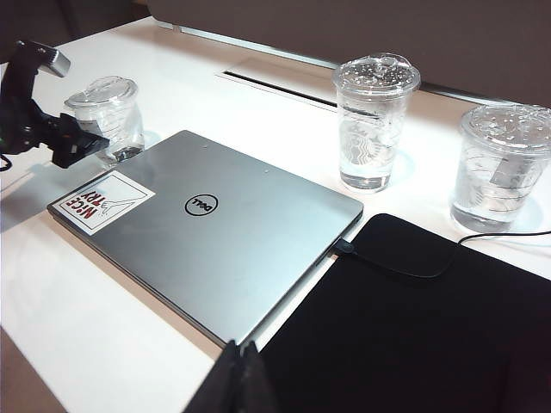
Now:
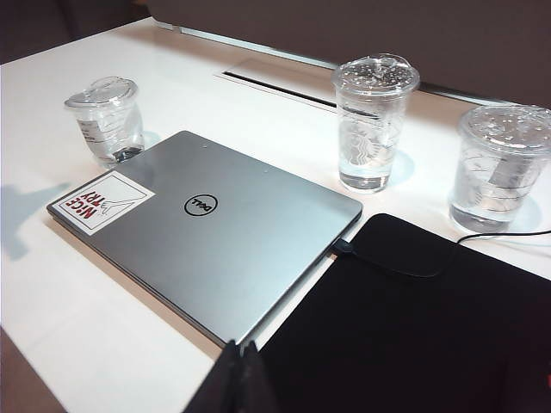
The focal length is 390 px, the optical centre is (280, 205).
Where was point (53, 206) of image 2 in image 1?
[54, 205]
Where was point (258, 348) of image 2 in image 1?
[259, 349]
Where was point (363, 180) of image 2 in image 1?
[364, 180]
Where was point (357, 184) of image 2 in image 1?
[358, 184]
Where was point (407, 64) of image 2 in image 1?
[408, 64]
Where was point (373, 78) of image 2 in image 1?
[373, 78]
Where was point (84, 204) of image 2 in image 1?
[85, 204]
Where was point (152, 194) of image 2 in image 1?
[153, 193]
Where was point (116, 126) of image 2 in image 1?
[116, 126]
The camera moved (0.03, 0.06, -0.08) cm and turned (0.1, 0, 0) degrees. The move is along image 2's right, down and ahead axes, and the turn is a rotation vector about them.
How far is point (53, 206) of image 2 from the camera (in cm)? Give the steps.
Match in image 1: (54, 205)
Lens distortion: small
Without the rotation = (54, 205) rotated by (-0.1, 0, 0) degrees = (54, 206)
Parallax in x = 54 − 53 = 1 px, too small to triangulate
Estimated depth ≈ 48.7 cm
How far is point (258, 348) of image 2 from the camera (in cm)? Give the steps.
Match in image 1: (259, 349)
Lens distortion: small
Without the rotation = (259, 349) rotated by (-0.1, 0, 0) degrees = (259, 350)
Parallax in y = 350 − 348 = 2 px, too small to triangulate
Estimated depth ≈ 34.4 cm
